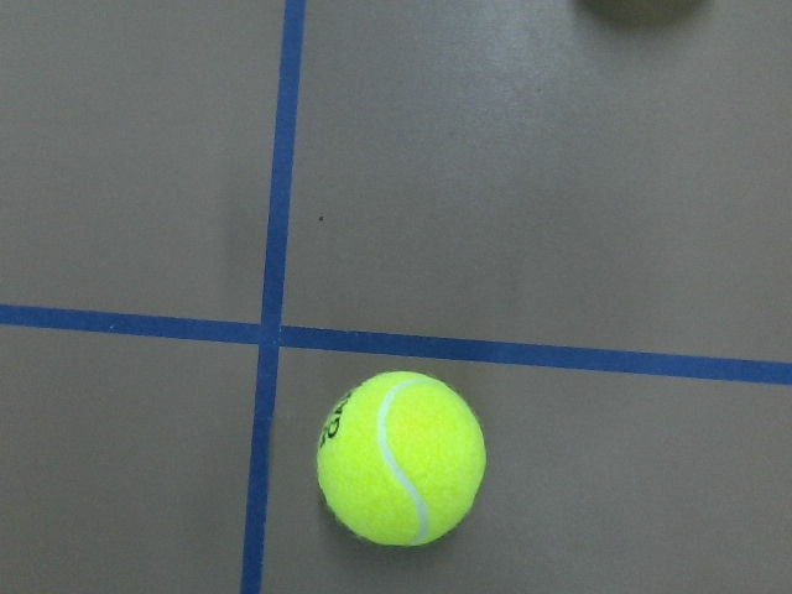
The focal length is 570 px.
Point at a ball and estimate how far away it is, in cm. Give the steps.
Position in the image: (402, 454)
Endpoints: (370, 540), (430, 378)
Size in pixels = √((430 − 370)² + (540 − 378)²) = 173 px
True size ≈ 6.6 cm
Depth = focal length × true size / size in pixels = 570 × 6.6 / 173 = 21.7 cm
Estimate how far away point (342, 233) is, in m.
0.27
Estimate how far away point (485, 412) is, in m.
0.27
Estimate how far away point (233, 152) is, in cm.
27.9
